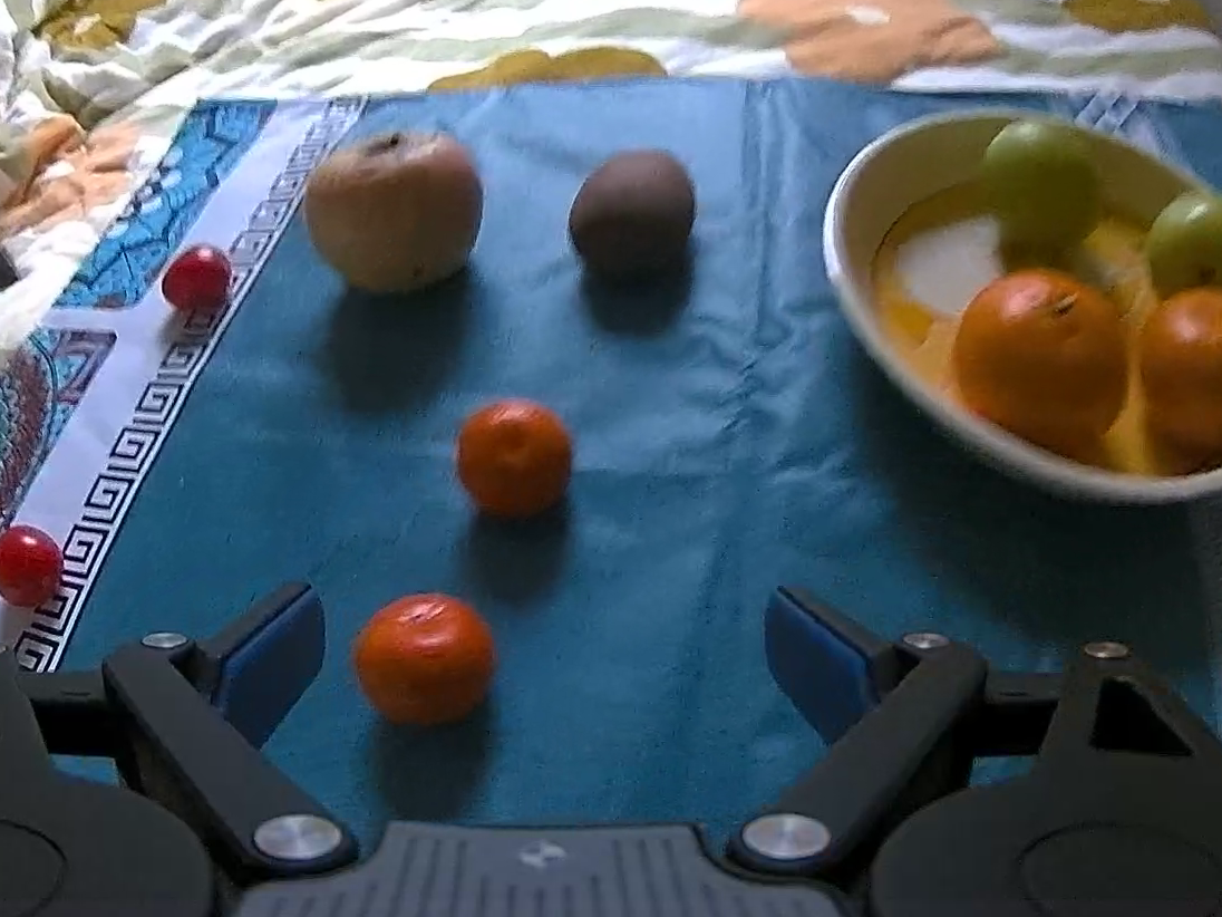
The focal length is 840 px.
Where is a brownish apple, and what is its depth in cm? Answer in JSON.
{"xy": [395, 211], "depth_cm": 30.4}
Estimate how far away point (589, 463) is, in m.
0.27
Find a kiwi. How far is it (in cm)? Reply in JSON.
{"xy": [631, 211], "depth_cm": 30.5}
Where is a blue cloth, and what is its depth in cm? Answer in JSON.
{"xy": [752, 495], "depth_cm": 25.0}
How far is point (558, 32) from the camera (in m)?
0.84
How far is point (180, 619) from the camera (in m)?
0.26
